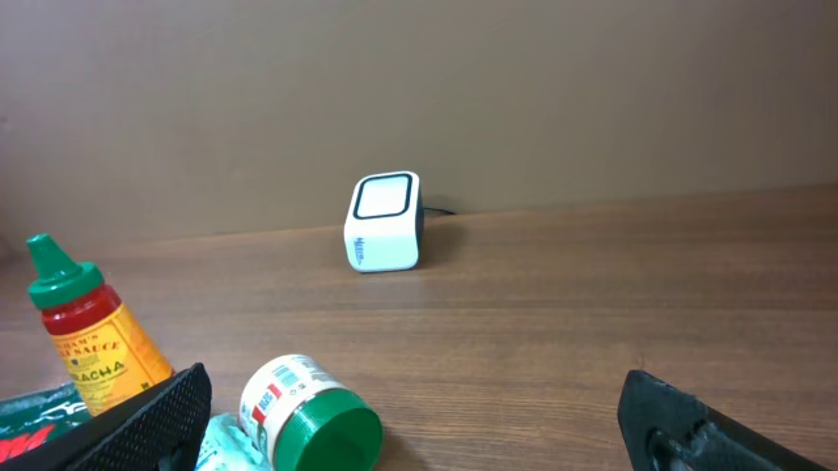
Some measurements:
What is the depth value of the small white box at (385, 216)?

51.1 centimetres

What is the depth value of the green packet?

36.3 centimetres

gripper has to go right for the green packet? Write 1 for yes and 0 for no.

0

